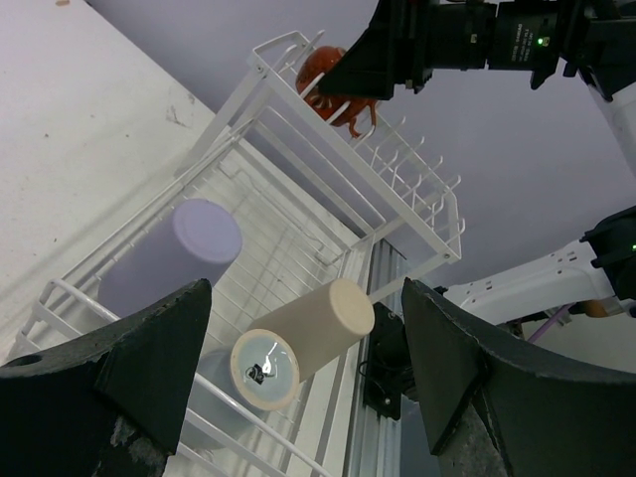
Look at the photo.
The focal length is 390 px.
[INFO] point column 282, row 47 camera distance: 0.667 metres
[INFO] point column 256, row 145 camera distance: 0.771 metres
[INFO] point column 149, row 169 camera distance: 0.526 metres
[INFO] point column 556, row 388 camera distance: 0.061 metres
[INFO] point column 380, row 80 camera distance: 0.365 metres
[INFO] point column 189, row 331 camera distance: 0.131 metres
